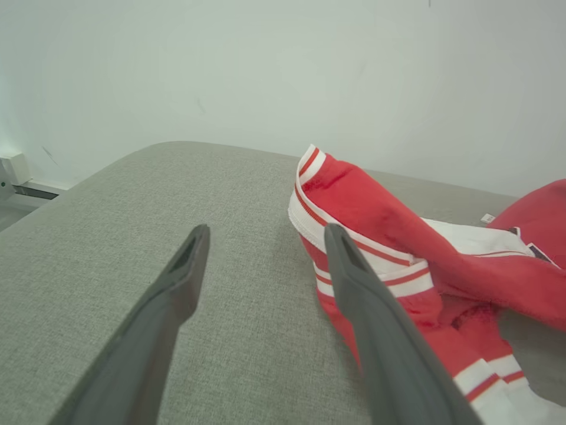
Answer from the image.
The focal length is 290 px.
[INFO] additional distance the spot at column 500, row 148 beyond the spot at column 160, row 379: 50.1cm
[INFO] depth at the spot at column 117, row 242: 24.6cm
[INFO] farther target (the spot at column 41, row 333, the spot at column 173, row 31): the spot at column 173, row 31
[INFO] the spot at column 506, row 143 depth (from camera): 56.0cm
